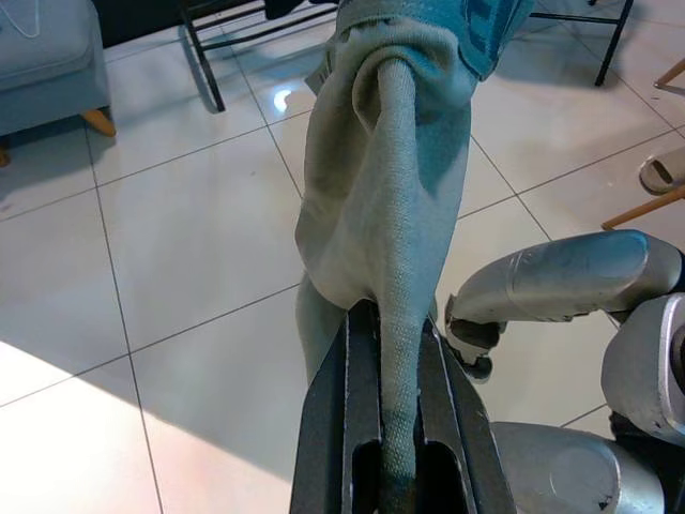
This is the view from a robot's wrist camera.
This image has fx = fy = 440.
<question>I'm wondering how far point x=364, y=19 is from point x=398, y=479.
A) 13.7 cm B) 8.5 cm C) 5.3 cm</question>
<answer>B</answer>
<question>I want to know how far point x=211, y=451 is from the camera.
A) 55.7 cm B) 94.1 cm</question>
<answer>B</answer>
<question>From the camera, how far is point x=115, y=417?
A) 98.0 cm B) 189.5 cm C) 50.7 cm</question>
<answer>A</answer>
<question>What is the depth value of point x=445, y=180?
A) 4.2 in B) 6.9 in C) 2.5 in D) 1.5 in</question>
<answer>A</answer>
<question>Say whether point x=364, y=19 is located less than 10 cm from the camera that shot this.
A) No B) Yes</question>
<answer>B</answer>
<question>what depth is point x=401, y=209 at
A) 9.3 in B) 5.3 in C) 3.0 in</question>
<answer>C</answer>
